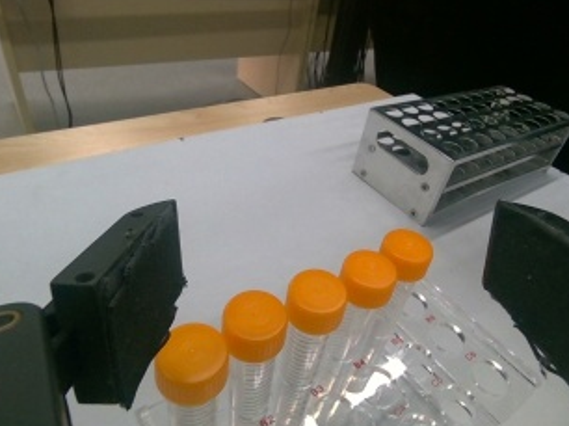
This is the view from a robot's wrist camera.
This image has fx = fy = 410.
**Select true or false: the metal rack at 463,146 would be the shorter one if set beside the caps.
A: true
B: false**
B

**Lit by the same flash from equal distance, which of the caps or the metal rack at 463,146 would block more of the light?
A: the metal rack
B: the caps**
A

